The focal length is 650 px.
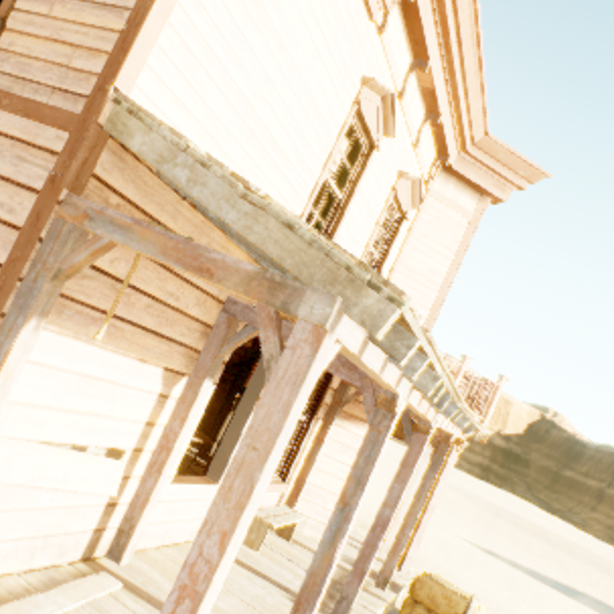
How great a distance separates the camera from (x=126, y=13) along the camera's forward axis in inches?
164

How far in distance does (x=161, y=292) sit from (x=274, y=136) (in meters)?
1.92

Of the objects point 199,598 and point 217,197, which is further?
point 217,197

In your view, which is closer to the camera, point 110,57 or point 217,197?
point 217,197

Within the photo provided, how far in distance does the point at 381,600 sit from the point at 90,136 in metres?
8.12

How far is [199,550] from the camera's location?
10.4 feet

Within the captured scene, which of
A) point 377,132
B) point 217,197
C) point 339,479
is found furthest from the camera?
point 339,479

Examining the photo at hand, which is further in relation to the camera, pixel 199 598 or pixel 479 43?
pixel 479 43

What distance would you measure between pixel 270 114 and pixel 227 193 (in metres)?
2.50

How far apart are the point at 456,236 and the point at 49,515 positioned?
8.86m

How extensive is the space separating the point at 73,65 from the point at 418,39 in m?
5.24

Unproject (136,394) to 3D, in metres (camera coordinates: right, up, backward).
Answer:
(-1.53, -0.77, -5.62)

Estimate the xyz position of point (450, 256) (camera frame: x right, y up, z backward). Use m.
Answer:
(2.48, 0.93, -11.99)

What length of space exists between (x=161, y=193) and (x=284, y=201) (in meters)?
2.15

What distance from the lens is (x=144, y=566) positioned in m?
6.43

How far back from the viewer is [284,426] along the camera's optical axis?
3.24 m

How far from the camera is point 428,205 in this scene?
38.4ft

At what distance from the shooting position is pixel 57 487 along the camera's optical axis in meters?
4.97

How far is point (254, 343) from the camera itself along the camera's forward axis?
13.9 metres

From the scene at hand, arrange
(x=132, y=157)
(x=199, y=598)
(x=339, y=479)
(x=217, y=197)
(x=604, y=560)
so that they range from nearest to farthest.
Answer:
1. (x=199, y=598)
2. (x=217, y=197)
3. (x=132, y=157)
4. (x=339, y=479)
5. (x=604, y=560)

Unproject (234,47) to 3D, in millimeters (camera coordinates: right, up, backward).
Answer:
(-597, 2061, -5046)

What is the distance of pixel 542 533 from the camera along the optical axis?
54.0m

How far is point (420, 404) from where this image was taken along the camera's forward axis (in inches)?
261
